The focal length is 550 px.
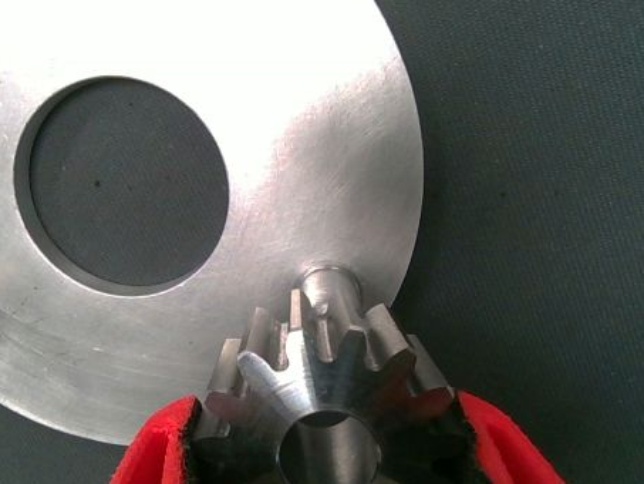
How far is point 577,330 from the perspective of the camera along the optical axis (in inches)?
5.47

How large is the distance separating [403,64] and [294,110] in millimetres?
24

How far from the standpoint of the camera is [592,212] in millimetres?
131

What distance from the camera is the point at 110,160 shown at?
12.5 cm

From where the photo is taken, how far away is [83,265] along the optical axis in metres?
0.130

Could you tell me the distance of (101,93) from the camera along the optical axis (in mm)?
120

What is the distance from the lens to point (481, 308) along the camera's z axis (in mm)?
136

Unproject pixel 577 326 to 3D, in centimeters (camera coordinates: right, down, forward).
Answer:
(6.3, 2.1, 13.9)

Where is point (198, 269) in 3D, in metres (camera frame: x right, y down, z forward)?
(-0.029, 0.006, 0.125)

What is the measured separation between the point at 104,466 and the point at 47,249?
0.212 ft

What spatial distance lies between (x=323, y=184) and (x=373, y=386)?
5.4 centimetres

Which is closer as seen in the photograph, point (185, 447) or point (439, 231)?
point (185, 447)

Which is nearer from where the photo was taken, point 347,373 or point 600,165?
point 347,373

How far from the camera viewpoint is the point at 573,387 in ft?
0.470

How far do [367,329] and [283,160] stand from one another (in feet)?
0.156

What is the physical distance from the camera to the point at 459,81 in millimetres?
123

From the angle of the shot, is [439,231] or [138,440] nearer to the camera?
[138,440]
